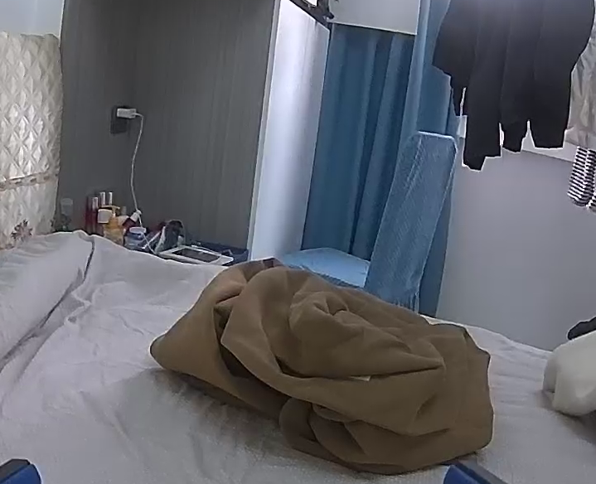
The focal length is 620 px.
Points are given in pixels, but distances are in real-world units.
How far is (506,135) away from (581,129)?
1.071 feet

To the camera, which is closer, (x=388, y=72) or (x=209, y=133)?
(x=209, y=133)

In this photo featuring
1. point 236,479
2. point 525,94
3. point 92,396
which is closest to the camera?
point 236,479

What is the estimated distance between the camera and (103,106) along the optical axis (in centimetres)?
184.6

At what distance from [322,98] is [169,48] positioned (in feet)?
3.11

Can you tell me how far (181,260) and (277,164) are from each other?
0.59 m

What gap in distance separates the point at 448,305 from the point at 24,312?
2.29m

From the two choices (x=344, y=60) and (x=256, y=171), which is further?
(x=344, y=60)

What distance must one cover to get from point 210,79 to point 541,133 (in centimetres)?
107.3

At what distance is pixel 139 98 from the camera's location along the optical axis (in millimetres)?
1999

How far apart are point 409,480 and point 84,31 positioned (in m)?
1.52

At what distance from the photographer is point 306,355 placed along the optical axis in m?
0.77

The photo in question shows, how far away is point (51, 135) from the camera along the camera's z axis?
157.2 cm

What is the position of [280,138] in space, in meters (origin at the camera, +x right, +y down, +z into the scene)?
(-0.058, -0.363, 2.171)

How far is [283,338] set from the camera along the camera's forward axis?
2.616 feet

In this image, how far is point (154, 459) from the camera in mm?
695

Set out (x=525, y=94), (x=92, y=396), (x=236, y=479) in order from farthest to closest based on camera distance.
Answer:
1. (x=525, y=94)
2. (x=92, y=396)
3. (x=236, y=479)

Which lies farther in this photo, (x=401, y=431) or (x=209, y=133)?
(x=209, y=133)

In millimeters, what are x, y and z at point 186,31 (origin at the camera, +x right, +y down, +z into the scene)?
(-350, -693, 1934)

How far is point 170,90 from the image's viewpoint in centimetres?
198.4

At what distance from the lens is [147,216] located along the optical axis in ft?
6.75

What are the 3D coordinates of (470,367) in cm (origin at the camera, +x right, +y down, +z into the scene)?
(24.8, 17.3, 85.4)

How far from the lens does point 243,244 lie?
2056mm
